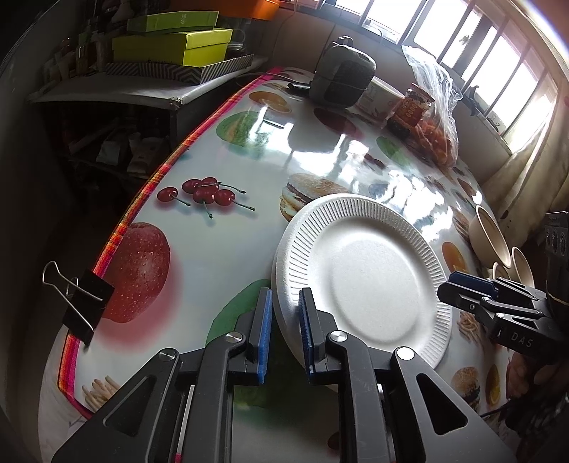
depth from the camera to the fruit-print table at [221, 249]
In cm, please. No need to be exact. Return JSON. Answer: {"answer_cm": 16}
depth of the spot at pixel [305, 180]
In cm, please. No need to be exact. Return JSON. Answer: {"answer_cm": 23}
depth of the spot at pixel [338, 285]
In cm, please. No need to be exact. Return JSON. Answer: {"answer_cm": 15}
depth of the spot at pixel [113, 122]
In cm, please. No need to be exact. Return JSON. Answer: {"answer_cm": 49}
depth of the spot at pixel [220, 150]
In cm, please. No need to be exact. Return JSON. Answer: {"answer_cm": 21}
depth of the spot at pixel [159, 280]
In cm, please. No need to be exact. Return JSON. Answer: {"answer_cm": 13}
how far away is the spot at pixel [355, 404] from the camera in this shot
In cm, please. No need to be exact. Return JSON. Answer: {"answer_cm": 5}
